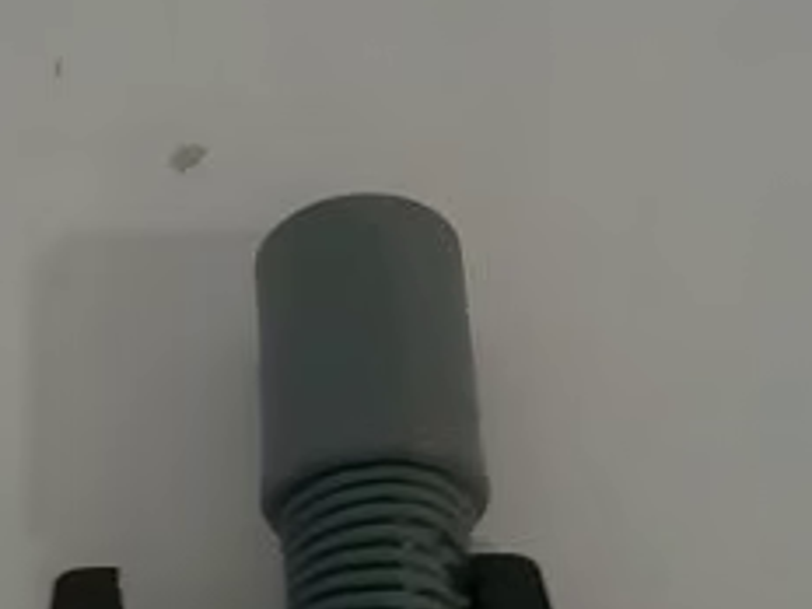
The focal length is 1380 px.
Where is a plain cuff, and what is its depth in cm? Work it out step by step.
Pixel: (365, 355)
Endpoints: (260, 358), (470, 351)
Size in the image = √((470 − 260)² + (358 − 351)²) = 210 px
True size ≈ 2.7 cm
Depth = focal length × true size ÷ size in the image = 1380 × 2.7 ÷ 210 = 17.7 cm
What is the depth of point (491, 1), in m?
0.22
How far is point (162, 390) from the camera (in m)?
0.19
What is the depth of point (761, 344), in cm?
18.8
